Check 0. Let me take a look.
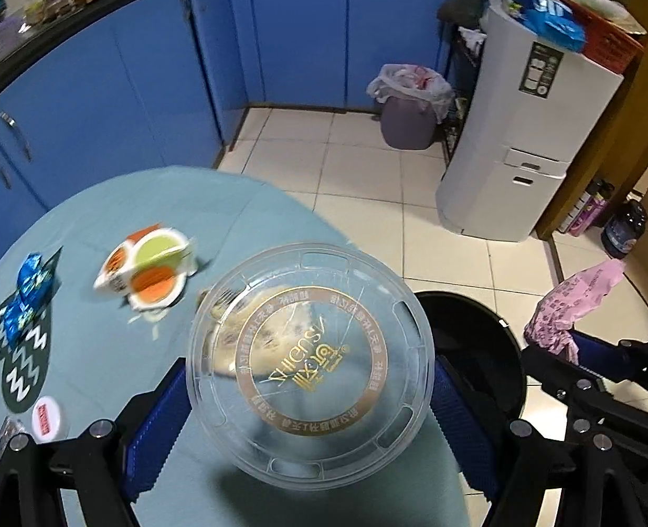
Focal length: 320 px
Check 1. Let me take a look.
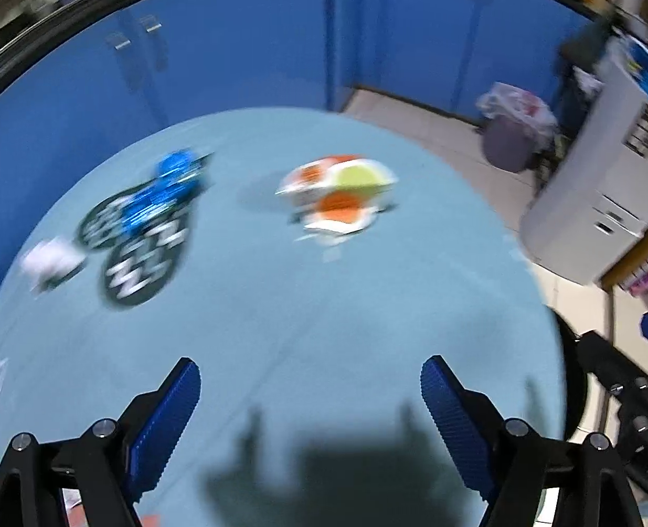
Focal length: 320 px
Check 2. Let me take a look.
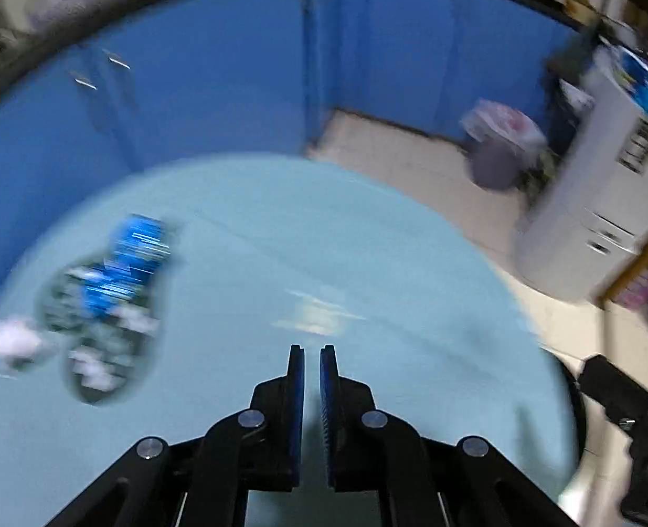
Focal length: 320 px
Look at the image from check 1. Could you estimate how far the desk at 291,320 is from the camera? about 21.0 centimetres
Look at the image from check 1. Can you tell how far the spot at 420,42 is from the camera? about 106.8 centimetres
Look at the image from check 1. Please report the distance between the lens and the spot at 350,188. about 22.7 centimetres
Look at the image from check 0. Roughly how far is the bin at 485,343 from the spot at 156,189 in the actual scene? about 43.4 centimetres
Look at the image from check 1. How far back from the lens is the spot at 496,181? about 111.5 centimetres
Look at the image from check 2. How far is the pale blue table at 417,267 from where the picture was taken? about 23.5 centimetres
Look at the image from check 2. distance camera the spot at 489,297 about 22.0 centimetres
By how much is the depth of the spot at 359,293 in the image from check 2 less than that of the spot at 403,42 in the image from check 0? 80.4 centimetres
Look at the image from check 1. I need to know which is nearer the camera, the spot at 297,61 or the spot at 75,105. the spot at 75,105
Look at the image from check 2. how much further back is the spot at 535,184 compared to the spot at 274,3 about 46.6 centimetres
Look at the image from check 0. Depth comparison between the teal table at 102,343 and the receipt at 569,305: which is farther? the teal table
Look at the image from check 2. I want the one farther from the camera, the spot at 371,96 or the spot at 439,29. the spot at 371,96
